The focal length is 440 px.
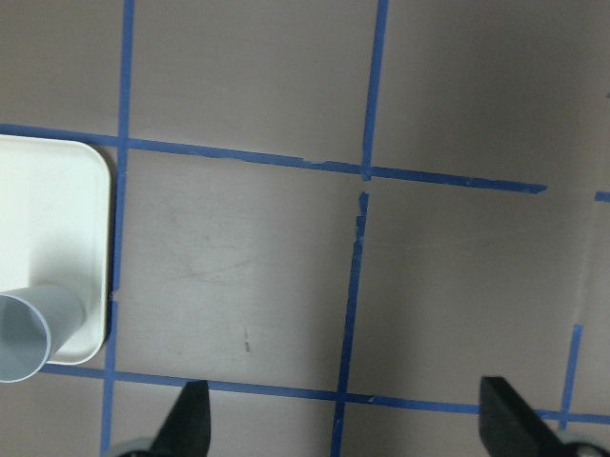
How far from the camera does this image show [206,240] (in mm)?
443

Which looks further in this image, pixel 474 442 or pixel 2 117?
pixel 474 442

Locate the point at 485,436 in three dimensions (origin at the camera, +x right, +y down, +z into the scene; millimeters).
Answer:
(58, 67, 144)

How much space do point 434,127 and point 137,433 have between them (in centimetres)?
43.9

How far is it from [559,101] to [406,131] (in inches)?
6.18

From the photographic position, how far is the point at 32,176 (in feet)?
1.407

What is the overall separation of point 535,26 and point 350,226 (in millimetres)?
267

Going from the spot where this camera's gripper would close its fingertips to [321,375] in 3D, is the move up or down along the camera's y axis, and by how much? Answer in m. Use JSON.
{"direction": "down", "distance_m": 0.094}

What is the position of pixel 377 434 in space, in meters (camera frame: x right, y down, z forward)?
(0.075, 0.218, 0.470)

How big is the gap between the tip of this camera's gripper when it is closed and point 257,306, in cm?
29.9

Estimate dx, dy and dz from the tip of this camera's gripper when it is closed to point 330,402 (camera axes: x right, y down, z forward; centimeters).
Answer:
(1.1, 12.4, 30.4)

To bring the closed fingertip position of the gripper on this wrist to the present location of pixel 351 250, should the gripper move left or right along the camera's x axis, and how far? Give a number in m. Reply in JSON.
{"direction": "right", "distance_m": 0.032}

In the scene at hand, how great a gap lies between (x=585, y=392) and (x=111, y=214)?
0.529 metres

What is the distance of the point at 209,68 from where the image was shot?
0.426 meters

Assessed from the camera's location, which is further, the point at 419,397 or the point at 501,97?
the point at 419,397

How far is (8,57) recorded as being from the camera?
419 mm

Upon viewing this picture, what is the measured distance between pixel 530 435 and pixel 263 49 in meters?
0.399

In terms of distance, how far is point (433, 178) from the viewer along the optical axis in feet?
1.456

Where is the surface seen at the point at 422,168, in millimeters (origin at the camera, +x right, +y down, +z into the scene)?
(115, -62, 443)

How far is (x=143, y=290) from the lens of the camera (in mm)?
447

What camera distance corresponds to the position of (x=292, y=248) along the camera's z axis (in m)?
0.447

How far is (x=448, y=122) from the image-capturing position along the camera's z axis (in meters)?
0.439

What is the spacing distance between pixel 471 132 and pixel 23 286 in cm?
47.2

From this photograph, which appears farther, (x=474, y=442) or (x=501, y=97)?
(x=474, y=442)

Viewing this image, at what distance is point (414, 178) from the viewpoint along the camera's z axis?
0.443 metres
